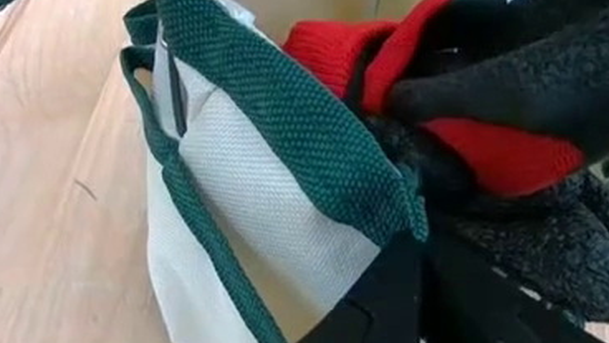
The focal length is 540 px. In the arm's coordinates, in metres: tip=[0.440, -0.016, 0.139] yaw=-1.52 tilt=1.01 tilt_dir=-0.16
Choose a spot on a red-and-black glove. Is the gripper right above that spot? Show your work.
Red-and-black glove: pixel (527, 125)
Spot straight below the gripper: (414, 254)
Gap right in the image ~ 0.012 m
Gap up in the image ~ 0.016 m
Image right, in the arm's axes = (cos(yaw), sin(yaw)) = (cos(-1.52), sin(-1.52)) = (0.051, -0.999)
Image up, in the arm's axes = (-sin(yaw), cos(yaw)) = (0.999, 0.051)
Move = gap right * image right + gap up * image up = 0.012 * (0.051, -0.999) + 0.016 * (0.999, 0.051) = (0.017, -0.011) m
New position = tip + move = (0.440, -0.016) + (0.017, -0.011) = (0.457, -0.027) m
Distance to move = sqrt(0.017**2 + (-0.011)**2) = 0.02025 m
Lined up (within 0.02 m)? 0.02025 >= 0.02, so no
